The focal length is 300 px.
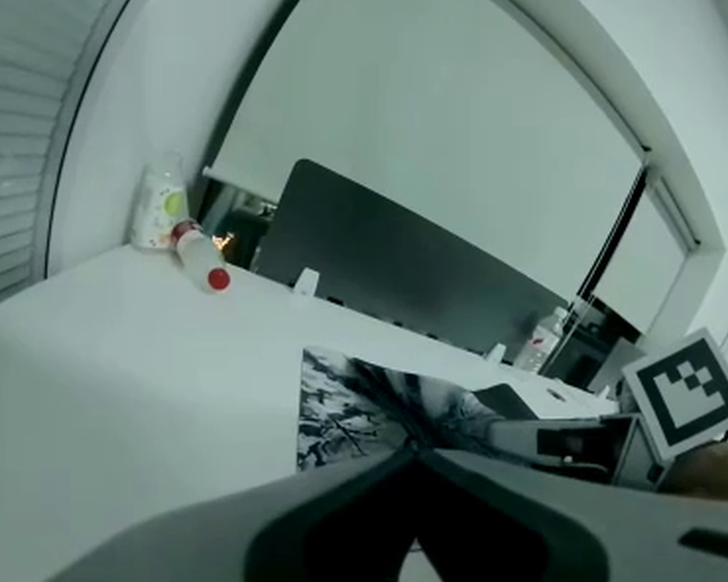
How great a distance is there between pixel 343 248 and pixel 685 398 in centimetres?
57.0

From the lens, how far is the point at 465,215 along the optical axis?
0.803 meters

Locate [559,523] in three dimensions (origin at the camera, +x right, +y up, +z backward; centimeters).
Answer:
(4.1, -5.1, -4.5)

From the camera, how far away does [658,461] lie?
0.339ft

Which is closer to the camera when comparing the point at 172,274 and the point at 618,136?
the point at 172,274

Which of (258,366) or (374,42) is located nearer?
(258,366)

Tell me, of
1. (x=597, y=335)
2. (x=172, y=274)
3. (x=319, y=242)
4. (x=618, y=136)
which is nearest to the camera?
(x=172, y=274)

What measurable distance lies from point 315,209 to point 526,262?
0.703 m

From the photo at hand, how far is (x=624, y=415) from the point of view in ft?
0.421

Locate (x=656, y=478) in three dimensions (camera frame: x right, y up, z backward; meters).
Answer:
(0.165, -0.109, -0.101)

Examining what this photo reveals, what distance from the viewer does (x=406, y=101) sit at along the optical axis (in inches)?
26.84

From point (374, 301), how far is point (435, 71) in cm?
61.3

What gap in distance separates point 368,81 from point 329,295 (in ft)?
1.736

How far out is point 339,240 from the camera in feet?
1.971

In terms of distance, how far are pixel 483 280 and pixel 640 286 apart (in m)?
1.188

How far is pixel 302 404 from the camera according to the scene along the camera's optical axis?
0.322 metres

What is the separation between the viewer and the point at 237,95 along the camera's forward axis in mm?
683

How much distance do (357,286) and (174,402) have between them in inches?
17.25

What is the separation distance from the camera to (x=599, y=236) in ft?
2.982

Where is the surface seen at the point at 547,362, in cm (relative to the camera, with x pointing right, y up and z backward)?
(81.3, -31.9, -113.8)

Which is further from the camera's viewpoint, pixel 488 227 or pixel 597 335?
pixel 597 335

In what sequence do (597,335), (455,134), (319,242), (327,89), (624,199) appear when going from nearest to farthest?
(319,242) < (327,89) < (455,134) < (624,199) < (597,335)

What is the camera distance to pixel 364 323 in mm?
626
